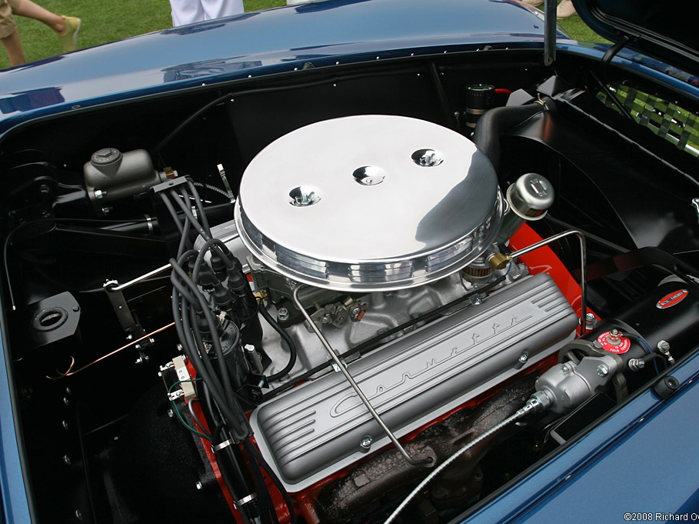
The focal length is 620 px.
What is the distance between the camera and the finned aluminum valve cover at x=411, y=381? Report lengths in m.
0.771 metres
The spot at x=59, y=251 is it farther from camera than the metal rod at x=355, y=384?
yes
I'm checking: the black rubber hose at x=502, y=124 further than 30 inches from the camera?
yes
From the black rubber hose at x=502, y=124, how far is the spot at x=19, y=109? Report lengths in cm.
75.8 centimetres
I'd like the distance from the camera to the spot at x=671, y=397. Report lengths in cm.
66.7 centimetres
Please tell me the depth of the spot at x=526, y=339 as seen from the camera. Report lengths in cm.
82.9 centimetres
